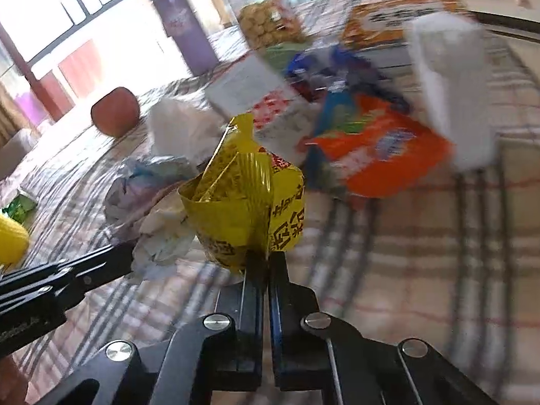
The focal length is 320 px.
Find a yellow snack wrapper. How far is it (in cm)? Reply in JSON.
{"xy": [247, 201], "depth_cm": 12.0}
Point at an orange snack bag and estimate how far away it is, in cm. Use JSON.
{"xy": [380, 153], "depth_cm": 15.7}
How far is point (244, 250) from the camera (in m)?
0.123
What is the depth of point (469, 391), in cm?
4.7
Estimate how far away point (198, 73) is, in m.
0.542
